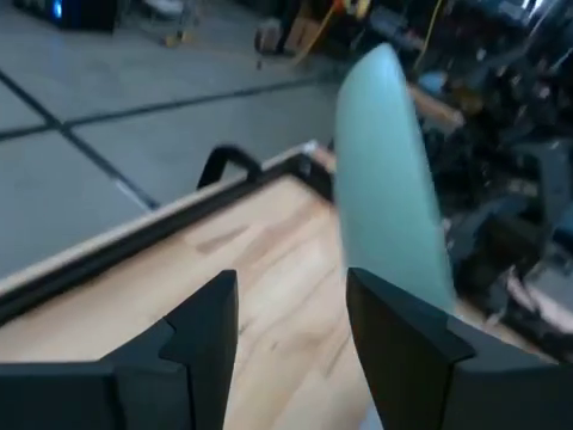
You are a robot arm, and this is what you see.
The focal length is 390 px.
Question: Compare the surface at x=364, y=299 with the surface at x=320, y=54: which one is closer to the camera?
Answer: the surface at x=364, y=299

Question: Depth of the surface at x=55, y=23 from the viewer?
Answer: 10.2 ft

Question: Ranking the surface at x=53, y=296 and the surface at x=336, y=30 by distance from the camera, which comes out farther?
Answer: the surface at x=336, y=30

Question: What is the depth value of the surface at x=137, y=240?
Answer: 1.4 ft

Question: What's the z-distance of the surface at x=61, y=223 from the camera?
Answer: 5.0 ft

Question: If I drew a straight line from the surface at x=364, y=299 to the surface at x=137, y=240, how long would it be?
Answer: 1.3 ft

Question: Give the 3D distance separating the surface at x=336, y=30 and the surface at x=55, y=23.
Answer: 10.5 ft

